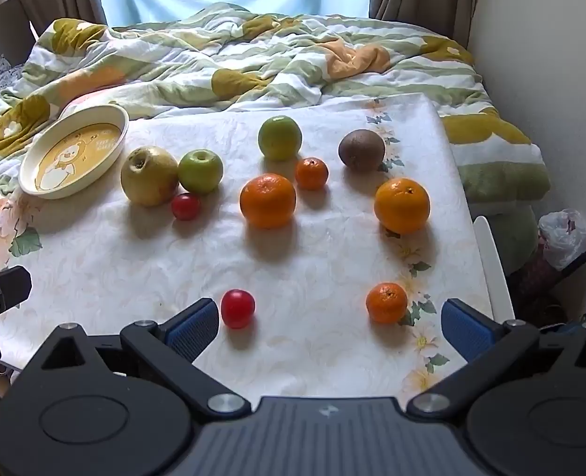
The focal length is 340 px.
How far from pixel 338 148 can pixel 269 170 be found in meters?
0.084

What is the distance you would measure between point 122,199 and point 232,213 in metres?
0.147

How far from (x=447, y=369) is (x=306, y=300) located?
13.6 cm

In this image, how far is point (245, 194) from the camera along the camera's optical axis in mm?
335

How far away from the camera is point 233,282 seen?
0.319 metres

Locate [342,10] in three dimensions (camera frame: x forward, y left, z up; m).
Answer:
(1.335, -0.203, 1.031)

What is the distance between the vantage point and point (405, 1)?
112.8 centimetres

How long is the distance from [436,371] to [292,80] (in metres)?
0.701

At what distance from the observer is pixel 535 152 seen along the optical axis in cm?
52.6

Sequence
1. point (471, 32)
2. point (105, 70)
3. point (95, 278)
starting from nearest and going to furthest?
1. point (95, 278)
2. point (105, 70)
3. point (471, 32)

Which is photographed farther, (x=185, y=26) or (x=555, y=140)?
(x=185, y=26)

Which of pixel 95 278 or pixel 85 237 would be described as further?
pixel 85 237

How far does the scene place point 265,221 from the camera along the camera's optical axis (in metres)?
0.336

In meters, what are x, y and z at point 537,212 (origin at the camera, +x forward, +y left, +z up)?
(0.801, -0.679, 0.064)

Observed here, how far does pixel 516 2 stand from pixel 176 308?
46.78 inches

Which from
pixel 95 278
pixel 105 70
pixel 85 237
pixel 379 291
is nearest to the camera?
pixel 379 291

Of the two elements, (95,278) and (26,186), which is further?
(26,186)

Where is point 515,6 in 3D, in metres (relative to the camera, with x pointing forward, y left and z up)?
(0.743, -0.678, 0.723)

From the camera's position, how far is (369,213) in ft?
1.180

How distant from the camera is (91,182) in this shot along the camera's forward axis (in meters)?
0.394

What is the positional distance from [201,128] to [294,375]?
13.64 inches

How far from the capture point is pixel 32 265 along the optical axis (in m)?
0.336

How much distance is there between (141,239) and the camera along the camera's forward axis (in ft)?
1.153
